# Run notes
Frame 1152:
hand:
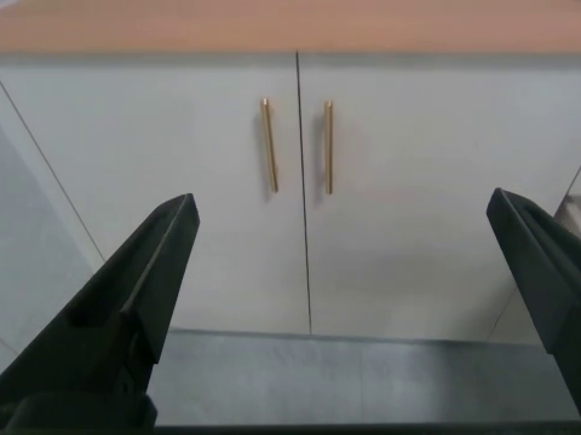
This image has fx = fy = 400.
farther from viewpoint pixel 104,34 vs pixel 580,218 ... pixel 580,218
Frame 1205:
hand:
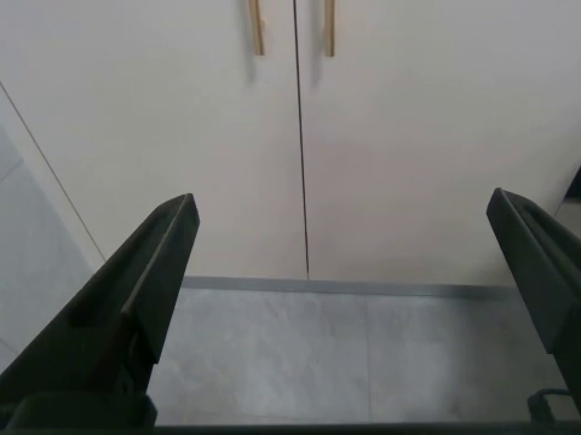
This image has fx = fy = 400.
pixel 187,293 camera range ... 93.6 cm
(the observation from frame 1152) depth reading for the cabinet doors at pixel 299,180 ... 61.6 cm
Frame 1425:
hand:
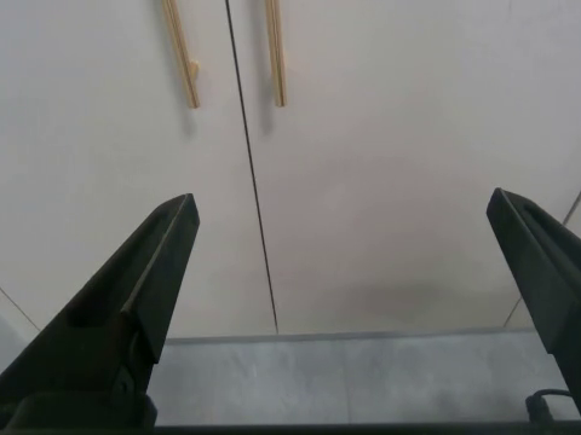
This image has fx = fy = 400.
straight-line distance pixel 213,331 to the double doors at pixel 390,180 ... 42.4 cm
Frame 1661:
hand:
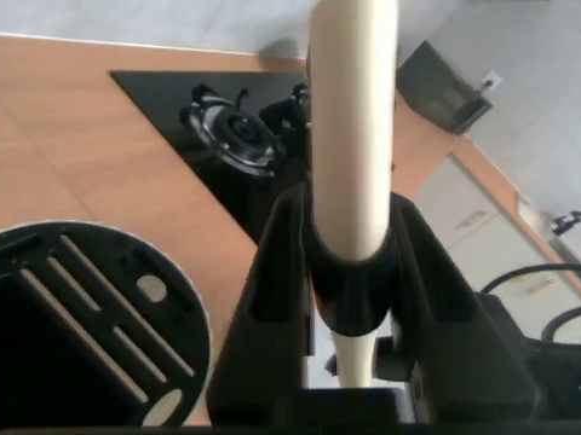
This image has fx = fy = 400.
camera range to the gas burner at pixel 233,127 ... 67.7 cm
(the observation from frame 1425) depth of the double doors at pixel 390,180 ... 45.4 cm
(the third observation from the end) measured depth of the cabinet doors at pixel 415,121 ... 52.9 cm
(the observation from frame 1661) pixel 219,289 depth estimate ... 52.6 cm
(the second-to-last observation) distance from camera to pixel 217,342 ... 82.4 cm
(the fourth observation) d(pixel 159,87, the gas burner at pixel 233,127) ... 13.4 cm
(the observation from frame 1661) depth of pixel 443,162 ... 137.9 cm
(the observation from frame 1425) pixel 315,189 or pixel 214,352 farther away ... pixel 214,352
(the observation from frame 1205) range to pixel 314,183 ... 62.4 cm
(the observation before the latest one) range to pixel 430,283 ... 59.9 cm
